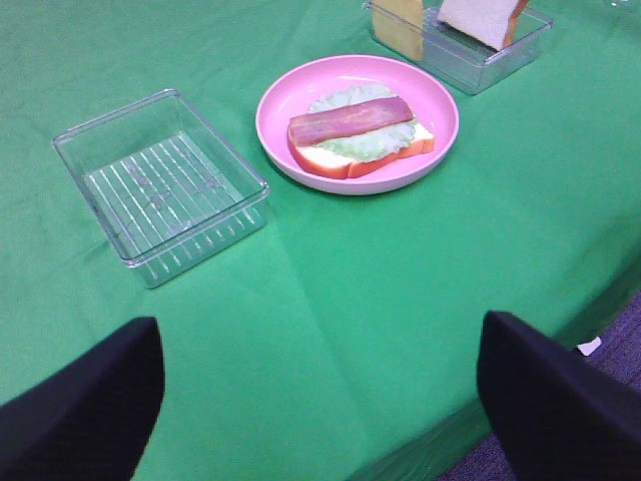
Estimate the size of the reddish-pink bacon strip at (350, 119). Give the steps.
Real size ≈ 12.8 cm
Endpoints: (289, 133), (409, 107)
Size in the image = √((409 − 289)² + (133 − 107)²) = 123 px
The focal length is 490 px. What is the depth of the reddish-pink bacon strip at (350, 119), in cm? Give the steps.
Depth = focal length × real size / size in the image = 490 × 12.8 / 123 = 51.0 cm
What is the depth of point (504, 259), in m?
0.431
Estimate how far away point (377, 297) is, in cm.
41.0
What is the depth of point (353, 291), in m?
0.415
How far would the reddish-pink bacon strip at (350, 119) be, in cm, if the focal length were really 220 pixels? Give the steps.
Depth = focal length × real size / size in the image = 220 × 12.8 / 123 = 22.9 cm
